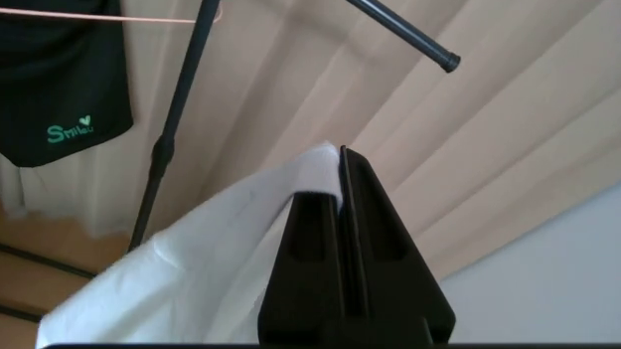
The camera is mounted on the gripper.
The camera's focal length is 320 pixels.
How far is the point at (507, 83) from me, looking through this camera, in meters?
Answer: 0.628 m
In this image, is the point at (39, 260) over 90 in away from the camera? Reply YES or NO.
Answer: NO
